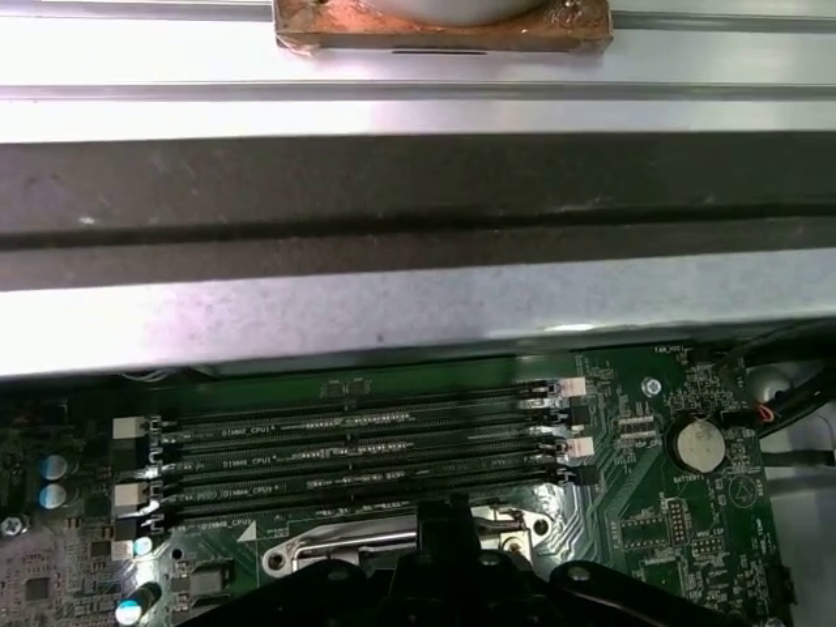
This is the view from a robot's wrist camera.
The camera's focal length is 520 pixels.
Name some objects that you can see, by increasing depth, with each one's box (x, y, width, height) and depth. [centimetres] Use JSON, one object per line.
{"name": "silver metal rail", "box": [0, 248, 836, 128], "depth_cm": 3.9}
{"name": "green computer motherboard", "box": [0, 345, 790, 282], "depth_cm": 16.9}
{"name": "black memory slot", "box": [162, 453, 383, 56], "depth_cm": 17.6}
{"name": "black memory slot", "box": [163, 468, 387, 58], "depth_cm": 18.4}
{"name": "black memory slot", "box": [163, 425, 376, 57], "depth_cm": 18.4}
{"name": "copper block", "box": [274, 0, 339, 51], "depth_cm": 22.3}

